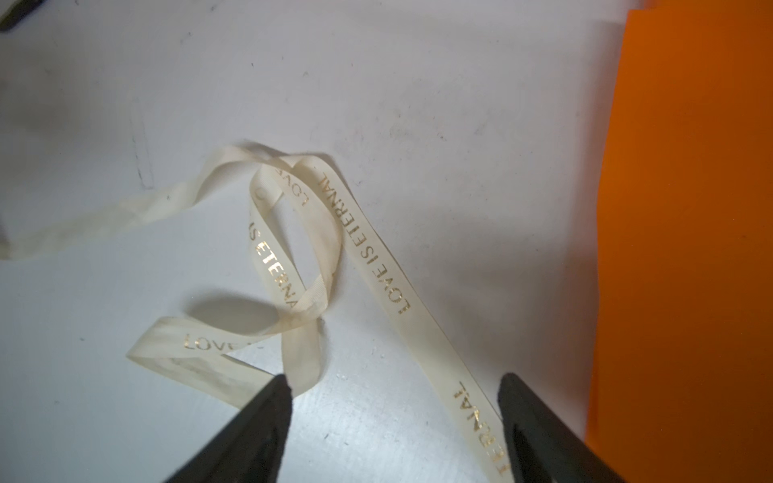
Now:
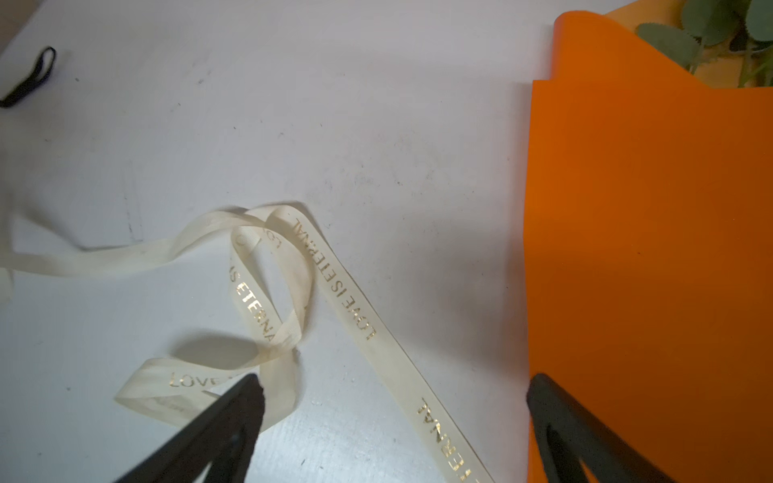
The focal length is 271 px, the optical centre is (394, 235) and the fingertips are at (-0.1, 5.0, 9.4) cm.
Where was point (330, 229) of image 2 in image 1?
[361, 187]
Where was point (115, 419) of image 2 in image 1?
[127, 376]
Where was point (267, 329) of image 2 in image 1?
[289, 295]
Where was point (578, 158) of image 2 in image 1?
[676, 116]
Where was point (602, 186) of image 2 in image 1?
[705, 153]
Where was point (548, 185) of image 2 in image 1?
[635, 148]
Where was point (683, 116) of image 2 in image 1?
out of view
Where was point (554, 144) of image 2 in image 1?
[647, 96]
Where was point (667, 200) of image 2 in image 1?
out of view
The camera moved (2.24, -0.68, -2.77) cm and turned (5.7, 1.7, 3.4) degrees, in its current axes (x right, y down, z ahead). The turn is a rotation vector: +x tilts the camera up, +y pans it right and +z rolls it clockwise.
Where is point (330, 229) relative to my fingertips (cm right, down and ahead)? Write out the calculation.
Match in image 1: (361, 187)
Lens distortion: small
With the camera's turn undone = (361, 187) rotated by (-5.7, -1.7, -3.4) degrees = (351, 217)
Shift in x = 351 - 330 = 21 px
Pixels from centre = 351 - 394 = -43 px
Depth = (focal length * move right - pixels from centre * move ahead) / shift = (271 * 2.24 - (-43) * (-2.77)) / 21 = (607.04 - 119.11) / 21 = 487.93 / 21 = 23.2 cm
Right of the camera = (x - centre x) * depth / focal length = (330 - 394) * 23.2 / 271 = -5.5 cm
Down from the camera = (y - centre y) * depth / focal length = (229 - 235) * 23.2 / 271 = -0.5 cm
Offset = (right, down, depth) - fingertips = (-5.5, -0.5, 23.2) - (-0.1, 5.0, 9.4) = (-5.4, -5.5, 13.8) cm
Would the fingertips close on that exact spot? no
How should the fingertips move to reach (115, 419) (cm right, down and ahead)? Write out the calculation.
Match in image 1: (127, 376)
Lens distortion: small, but non-square pixels can throw off triangulation
Depth ~ 21.0 cm
Right of the camera ~ -21.7 cm
Down from the camera ~ 13.4 cm
Offset = (right, down, depth) - fingertips = (-21.7, 13.4, 21.0) - (-0.1, 5.0, 9.4) = (-21.6, 8.4, 11.6) cm
Would the fingertips close on that exact spot? no
